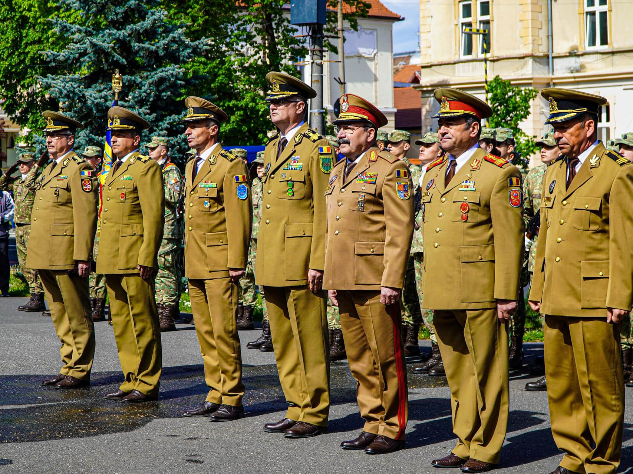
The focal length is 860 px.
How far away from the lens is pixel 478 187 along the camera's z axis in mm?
5364

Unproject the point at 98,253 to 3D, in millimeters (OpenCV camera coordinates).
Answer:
(-1870, 142, 7351)

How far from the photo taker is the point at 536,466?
17.6 ft

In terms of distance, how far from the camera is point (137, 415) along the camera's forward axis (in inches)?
264

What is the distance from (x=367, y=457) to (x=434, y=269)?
4.30 feet

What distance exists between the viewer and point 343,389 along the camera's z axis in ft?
25.4

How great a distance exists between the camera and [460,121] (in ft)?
18.1

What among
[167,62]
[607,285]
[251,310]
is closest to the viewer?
[607,285]

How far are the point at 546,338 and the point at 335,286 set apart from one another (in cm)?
146

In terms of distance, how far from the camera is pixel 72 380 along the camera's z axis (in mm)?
7735

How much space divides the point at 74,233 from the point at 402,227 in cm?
352

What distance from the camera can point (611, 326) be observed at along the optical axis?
5.01 m

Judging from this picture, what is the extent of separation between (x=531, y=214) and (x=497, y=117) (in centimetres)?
1506

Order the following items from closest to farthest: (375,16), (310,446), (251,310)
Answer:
(310,446) → (251,310) → (375,16)

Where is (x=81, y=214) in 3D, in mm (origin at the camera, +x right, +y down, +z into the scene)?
(-2148, -209, 7829)

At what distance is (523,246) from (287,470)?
2017 millimetres

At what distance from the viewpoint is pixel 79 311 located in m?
7.93

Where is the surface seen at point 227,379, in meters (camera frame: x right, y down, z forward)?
(-0.70, 1.11, 6.71)

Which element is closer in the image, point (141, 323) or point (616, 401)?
point (616, 401)

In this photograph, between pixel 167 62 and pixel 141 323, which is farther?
pixel 167 62

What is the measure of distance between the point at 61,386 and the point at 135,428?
1695 mm

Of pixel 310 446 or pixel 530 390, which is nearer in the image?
pixel 310 446

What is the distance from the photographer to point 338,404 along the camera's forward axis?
23.5 feet
